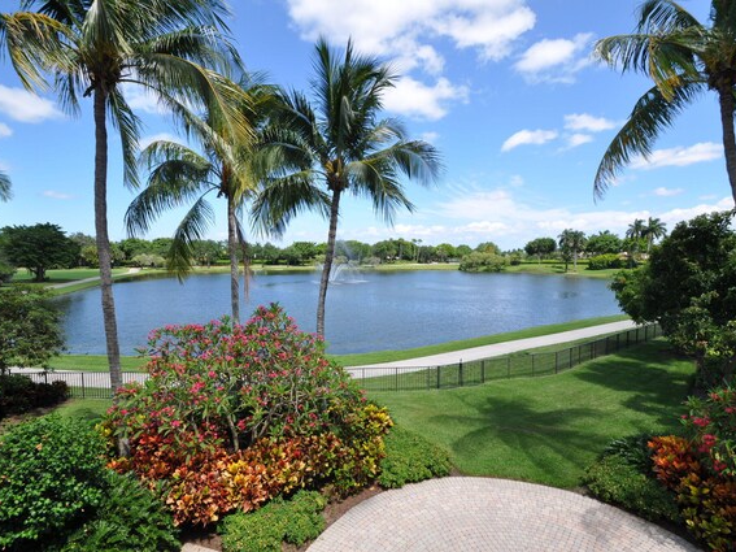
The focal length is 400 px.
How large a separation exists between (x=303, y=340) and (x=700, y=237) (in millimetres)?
13094

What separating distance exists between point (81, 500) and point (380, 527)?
403 centimetres

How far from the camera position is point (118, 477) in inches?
241

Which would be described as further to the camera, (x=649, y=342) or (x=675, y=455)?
(x=649, y=342)

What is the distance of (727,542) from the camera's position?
5.30 metres

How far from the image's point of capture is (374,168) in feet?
34.5

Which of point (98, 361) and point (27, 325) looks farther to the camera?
point (98, 361)

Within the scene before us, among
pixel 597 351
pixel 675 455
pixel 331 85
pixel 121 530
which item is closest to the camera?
pixel 121 530

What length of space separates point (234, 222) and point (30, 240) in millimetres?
73478

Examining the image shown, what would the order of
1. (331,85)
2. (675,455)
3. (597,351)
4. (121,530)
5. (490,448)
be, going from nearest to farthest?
(121,530)
(675,455)
(490,448)
(331,85)
(597,351)

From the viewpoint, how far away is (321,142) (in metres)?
11.1

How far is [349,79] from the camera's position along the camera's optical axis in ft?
34.2

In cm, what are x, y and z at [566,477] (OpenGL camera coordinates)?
(371, -375, -746)

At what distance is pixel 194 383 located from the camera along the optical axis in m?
6.69

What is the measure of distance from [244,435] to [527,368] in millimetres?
11367

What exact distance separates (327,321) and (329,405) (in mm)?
25462

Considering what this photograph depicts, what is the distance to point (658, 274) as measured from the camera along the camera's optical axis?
1372 cm

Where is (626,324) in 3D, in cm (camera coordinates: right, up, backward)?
(1829, -338, -2817)

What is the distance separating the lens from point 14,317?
37.4ft

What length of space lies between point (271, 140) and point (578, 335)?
69.1ft

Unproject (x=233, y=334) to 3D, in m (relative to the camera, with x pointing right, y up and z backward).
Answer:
(-2.61, -1.13, -7.89)

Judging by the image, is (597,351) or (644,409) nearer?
(644,409)

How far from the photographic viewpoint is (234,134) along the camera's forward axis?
6488 mm
